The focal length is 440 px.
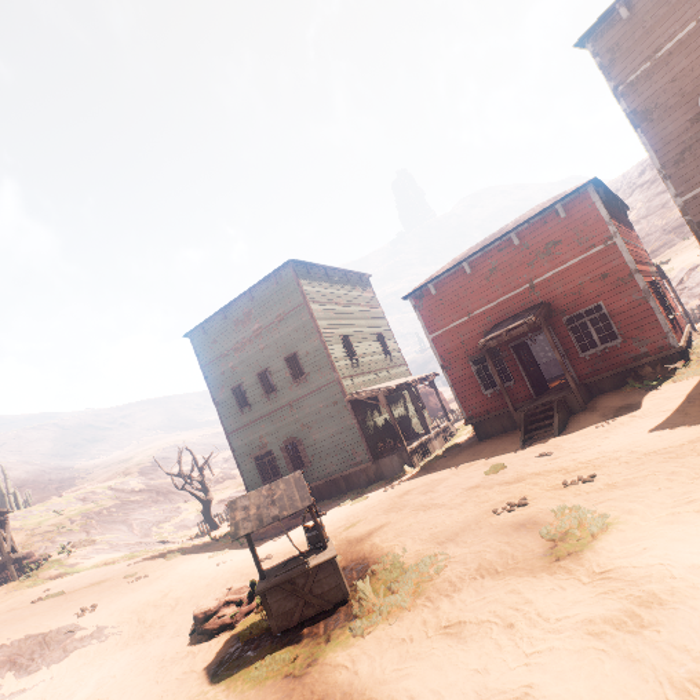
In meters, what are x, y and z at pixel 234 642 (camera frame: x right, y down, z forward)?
(-2.10, 5.37, 8.02)

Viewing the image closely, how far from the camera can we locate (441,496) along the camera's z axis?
12.0 meters

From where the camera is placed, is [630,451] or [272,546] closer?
[630,451]

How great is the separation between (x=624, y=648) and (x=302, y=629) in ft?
17.1

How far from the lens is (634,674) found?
355cm

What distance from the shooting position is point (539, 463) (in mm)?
10962

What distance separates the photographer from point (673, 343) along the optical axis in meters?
14.0

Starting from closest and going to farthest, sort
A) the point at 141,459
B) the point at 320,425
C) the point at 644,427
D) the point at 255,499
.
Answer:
the point at 255,499
the point at 644,427
the point at 320,425
the point at 141,459

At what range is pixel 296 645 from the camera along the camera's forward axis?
6.79 meters

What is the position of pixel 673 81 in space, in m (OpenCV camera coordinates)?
(9.31, -7.70, 12.72)

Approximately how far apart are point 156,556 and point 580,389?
19750 millimetres

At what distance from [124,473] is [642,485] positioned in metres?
64.9

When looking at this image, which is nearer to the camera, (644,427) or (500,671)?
(500,671)

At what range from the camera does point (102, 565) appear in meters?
22.5

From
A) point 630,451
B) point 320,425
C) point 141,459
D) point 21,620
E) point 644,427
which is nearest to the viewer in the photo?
point 630,451

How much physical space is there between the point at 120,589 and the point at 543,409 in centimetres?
1564

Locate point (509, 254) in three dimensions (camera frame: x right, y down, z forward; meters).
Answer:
(6.10, -3.65, 16.88)

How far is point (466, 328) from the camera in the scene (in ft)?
60.2

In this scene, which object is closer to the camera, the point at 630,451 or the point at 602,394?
the point at 630,451

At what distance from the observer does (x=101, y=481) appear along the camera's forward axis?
59.8 meters

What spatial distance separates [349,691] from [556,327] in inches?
562

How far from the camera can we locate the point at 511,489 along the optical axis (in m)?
9.72

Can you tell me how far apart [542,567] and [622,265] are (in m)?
12.4
